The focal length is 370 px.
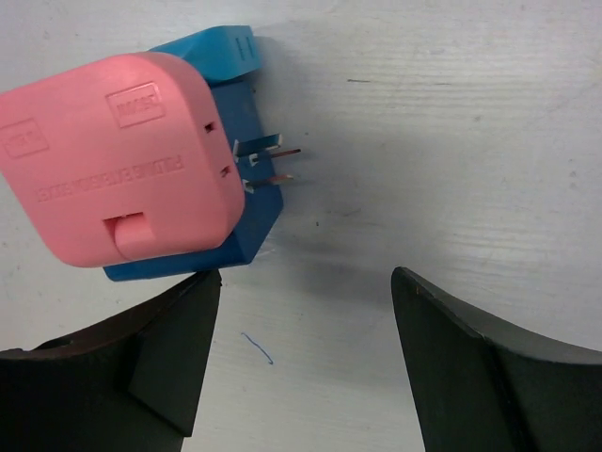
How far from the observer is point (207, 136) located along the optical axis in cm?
9.6

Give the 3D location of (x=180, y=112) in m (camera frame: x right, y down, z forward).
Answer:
(-0.031, -0.029, 0.090)

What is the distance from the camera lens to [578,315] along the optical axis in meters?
0.163

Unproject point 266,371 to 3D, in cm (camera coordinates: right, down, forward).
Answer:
(-2.3, 7.7, 20.5)

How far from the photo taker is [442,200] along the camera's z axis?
16.3 cm

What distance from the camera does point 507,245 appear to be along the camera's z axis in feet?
0.531

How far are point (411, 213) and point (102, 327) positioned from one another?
0.128 m

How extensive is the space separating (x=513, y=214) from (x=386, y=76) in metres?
0.080

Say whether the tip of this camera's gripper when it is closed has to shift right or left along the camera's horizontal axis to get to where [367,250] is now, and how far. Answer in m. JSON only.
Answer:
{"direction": "right", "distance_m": 0.029}

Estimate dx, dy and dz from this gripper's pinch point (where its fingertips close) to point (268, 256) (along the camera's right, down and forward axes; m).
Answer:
(-0.019, -0.005, 0.038)

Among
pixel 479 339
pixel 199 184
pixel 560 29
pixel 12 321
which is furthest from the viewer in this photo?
pixel 12 321

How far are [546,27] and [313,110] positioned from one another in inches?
3.75

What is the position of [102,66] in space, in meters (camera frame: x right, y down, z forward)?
(-0.050, -0.041, 0.090)

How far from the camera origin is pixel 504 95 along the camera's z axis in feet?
0.485

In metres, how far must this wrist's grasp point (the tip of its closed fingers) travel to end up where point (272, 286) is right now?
0.046

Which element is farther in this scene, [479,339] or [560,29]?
[560,29]

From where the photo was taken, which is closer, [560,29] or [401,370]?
[560,29]

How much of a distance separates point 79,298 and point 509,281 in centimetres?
23.5

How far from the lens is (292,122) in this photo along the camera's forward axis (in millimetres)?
168

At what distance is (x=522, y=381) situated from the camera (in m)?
0.059

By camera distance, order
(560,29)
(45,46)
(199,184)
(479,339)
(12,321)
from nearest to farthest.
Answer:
1. (479,339)
2. (199,184)
3. (560,29)
4. (45,46)
5. (12,321)

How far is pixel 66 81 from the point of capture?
0.093 metres

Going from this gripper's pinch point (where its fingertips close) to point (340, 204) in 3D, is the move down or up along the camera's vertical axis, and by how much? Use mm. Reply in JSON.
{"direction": "up", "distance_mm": 30}

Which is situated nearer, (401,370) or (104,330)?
(104,330)

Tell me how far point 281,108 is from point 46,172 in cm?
9.7

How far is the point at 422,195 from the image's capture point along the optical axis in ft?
0.539

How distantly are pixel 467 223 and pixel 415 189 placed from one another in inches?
1.09
